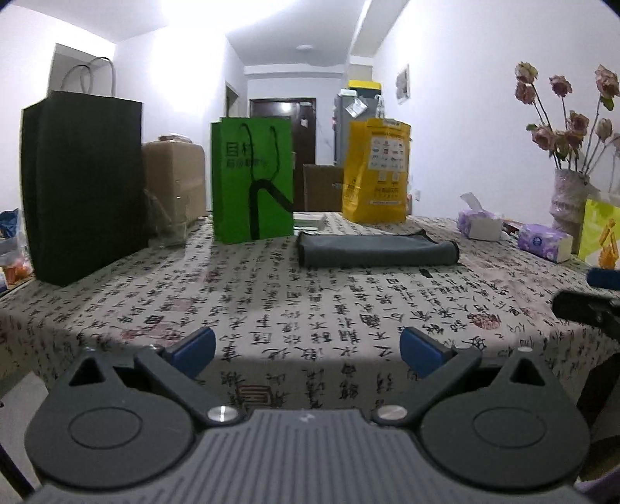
Camera-to-surface at (329,50) range? Measure in centimetres. Leave out the unit.
350.4
I want to know how far the surface at (218,52) is from the surface at (186,108). Measure in centimetres. Leave out the unit.
99.0
Of the surface at (218,52) and the surface at (245,393), which is a longer way from the camera?
surface at (218,52)
closer one? the surface at (467,44) / the surface at (235,228)
surface at (235,228)
I want to know how far the surface at (186,108) is from the camera. Measure in centimetres. Leave out the unit.
262.1
How far is the surface at (467,44) away from the surface at (504,281)? Measure in centimetres. Leave out the unit.
154.5
At what distance from the camera does the surface at (504,281) appear? Measure in centimetres. Leave out the unit.
39.9
Find the real distance, not the image one, between the surface at (235,228) and the surface at (245,393). Measure in centimetres. Leave out the unit.
41.3
